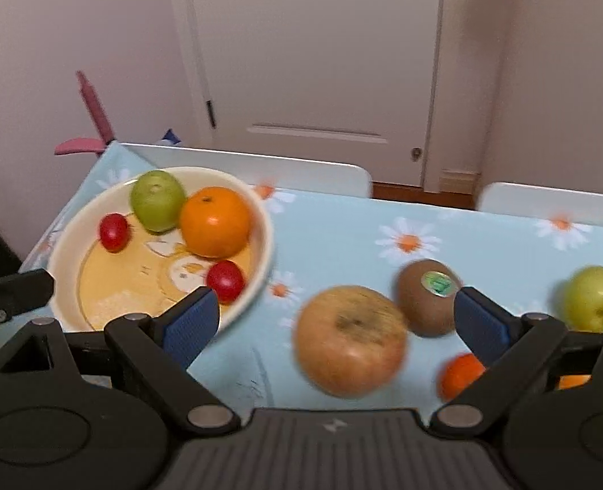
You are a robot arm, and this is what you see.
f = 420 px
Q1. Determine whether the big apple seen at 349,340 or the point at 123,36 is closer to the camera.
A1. The big apple seen at 349,340.

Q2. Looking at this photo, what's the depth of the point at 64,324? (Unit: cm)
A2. 28.9 cm.

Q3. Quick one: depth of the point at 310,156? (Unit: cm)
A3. 151.8 cm.

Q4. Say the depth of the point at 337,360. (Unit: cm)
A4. 23.8 cm.

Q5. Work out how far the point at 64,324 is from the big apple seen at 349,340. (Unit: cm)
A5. 21.5 cm.

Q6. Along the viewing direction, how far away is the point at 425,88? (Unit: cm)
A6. 119.1 cm.

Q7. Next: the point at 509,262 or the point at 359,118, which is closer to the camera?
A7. The point at 509,262.

